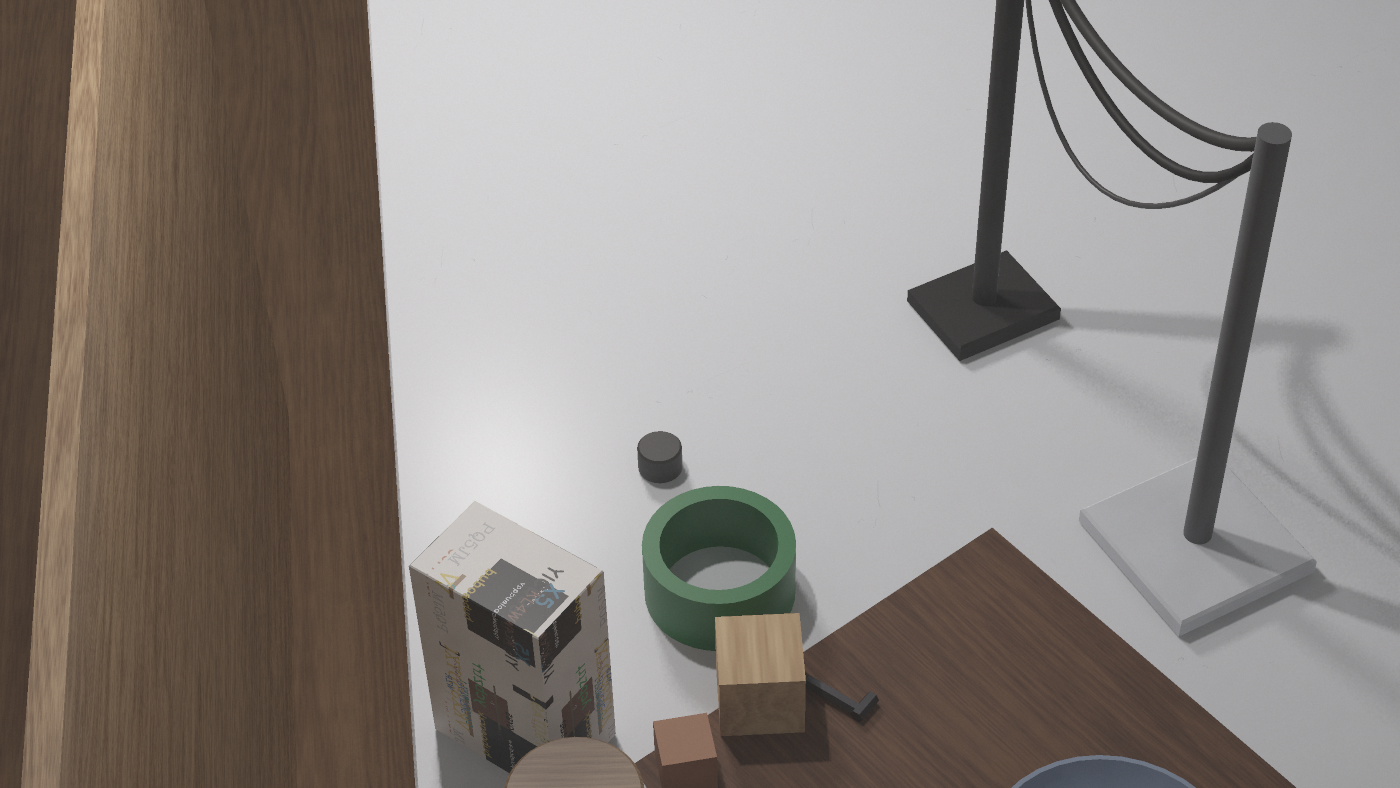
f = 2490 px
Question: How far is the block at pixel (760, 674) from where the picture was taken?
Answer: Roughly 151 cm from the viewpoint.

Question: I need to know: is the cube at pixel (685, 752) over 70 cm from the camera?
Answer: yes

Question: Is the distance from the camera to pixel (169, 51) smaller than the distance from the camera to pixel (1171, 575)?
Answer: no

Question: what depth is the box at pixel (512, 638) at
Answer: Roughly 141 cm from the viewpoint.

Question: Roughly how far is the cube at pixel (685, 752) from pixel (990, 137) in the actual scene?
Answer: Around 47 cm.

Question: Work out whether pixel (990, 137) or pixel (1219, 141) is the more distant one.
Answer: My answer is pixel (990, 137).

